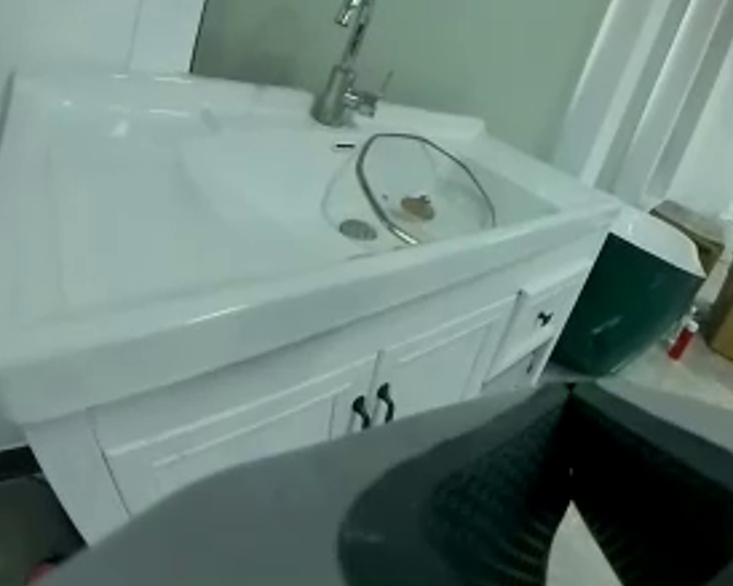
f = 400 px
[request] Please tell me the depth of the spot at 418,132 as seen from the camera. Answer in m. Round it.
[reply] Around 1.0 metres.
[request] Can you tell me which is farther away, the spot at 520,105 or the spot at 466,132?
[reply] The spot at 520,105.
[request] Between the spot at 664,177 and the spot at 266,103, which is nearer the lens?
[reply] The spot at 266,103.
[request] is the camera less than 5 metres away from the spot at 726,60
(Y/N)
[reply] Y.
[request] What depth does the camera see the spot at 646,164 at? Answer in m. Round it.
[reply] Around 2.2 metres.
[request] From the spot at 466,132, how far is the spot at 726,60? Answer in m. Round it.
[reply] Around 3.2 metres.
